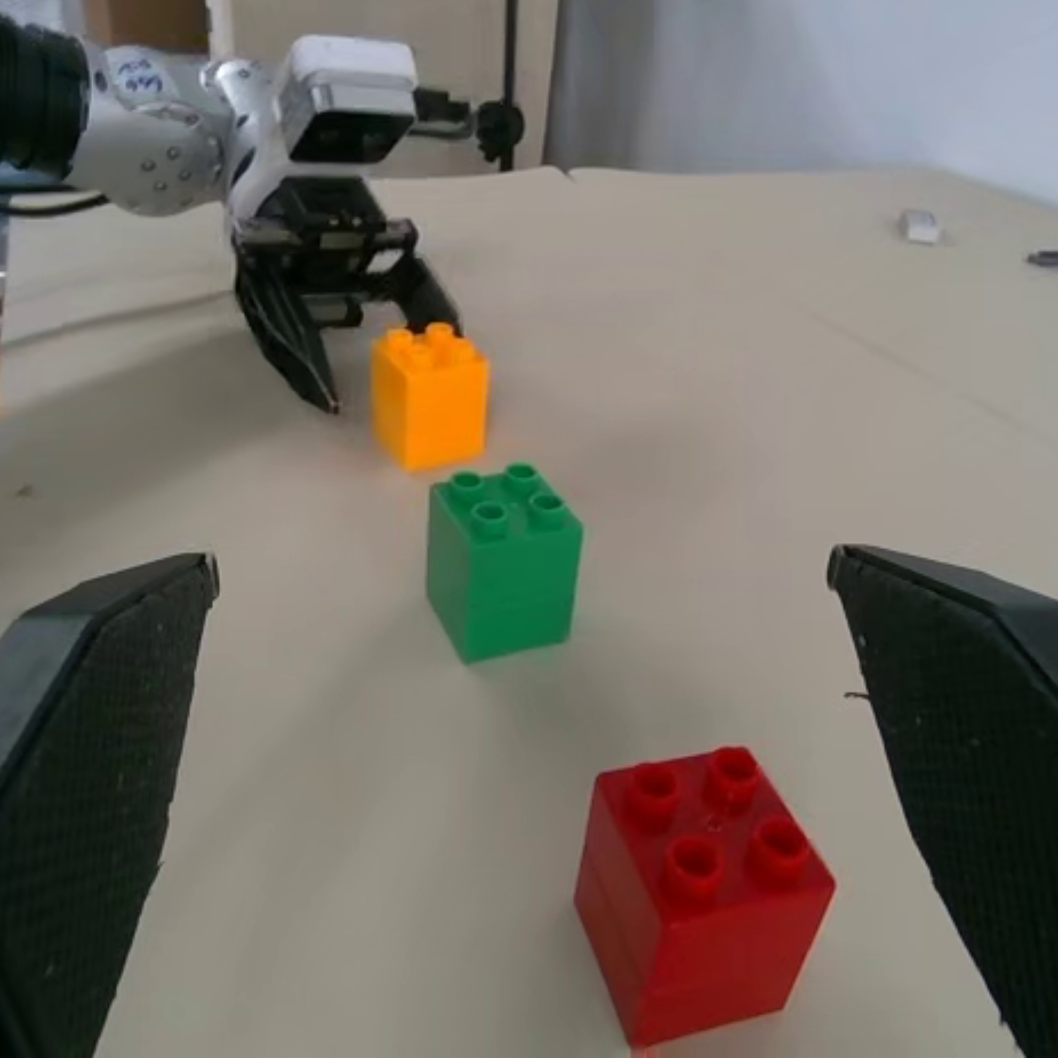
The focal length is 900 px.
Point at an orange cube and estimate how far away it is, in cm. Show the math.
Pixel: (433, 378)
Endpoints: (430, 325), (430, 467)
Size in pixels = 467 - 325 = 142 px
Real size ≈ 5.0 cm
Depth = focal length × real size / size in pixels = 900 × 5.0 / 142 = 31.7 cm
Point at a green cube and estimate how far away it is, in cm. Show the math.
Pixel: (503, 531)
Endpoints: (505, 469), (505, 652)
Size in pixels = 652 - 469 = 183 px
Real size ≈ 4.9 cm
Depth = focal length × real size / size in pixels = 900 × 4.9 / 183 = 24.1 cm
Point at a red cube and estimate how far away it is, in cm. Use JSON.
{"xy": [707, 892], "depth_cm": 14.1}
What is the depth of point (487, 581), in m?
0.225
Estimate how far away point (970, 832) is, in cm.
7.7
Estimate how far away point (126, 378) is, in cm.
37.0
